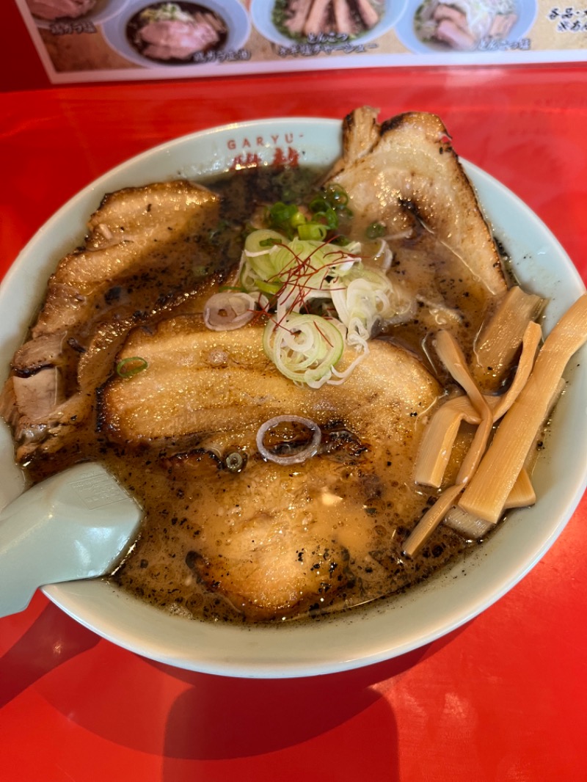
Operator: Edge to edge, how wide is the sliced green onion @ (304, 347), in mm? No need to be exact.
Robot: Approx. 26 mm.
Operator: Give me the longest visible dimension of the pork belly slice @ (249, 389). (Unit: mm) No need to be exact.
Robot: Approx. 111 mm.
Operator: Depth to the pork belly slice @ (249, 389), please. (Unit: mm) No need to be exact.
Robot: Approx. 211 mm.
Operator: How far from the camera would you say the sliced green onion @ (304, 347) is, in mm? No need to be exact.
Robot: Approx. 206 mm.
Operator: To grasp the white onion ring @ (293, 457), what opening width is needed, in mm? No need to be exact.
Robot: Approx. 21 mm.
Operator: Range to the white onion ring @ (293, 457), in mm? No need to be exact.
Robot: Approx. 204 mm.
